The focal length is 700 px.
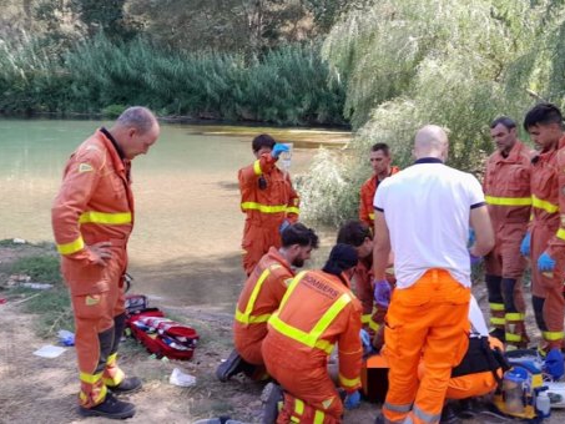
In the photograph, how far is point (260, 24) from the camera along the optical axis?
38.2m

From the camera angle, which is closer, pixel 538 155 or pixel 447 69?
pixel 538 155

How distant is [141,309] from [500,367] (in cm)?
294

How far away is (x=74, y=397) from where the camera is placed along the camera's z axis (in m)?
4.61

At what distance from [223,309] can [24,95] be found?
104 ft

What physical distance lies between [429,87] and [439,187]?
26.8 feet

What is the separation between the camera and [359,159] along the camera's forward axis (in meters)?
12.0

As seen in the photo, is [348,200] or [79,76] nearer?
[348,200]

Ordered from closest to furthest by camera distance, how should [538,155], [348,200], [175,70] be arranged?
1. [538,155]
2. [348,200]
3. [175,70]

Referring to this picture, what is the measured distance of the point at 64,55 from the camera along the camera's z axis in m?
37.2

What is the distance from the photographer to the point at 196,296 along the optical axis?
26.8ft

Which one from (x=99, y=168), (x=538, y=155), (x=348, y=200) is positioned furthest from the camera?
(x=348, y=200)

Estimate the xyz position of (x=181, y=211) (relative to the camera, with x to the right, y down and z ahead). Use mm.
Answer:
(-1859, -12, 12970)

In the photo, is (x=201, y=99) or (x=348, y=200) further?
(x=201, y=99)

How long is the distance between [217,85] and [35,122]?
8478mm

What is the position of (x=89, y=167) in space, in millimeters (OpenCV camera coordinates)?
(-1073, -246, 3915)

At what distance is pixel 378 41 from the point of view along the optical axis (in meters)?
13.3

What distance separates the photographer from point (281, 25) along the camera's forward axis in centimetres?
3825

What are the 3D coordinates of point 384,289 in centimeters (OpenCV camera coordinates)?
(67, 51, 464)

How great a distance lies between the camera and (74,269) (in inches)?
156

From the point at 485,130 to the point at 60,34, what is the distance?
34412mm

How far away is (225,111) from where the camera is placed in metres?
34.2

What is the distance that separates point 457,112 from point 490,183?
242 inches
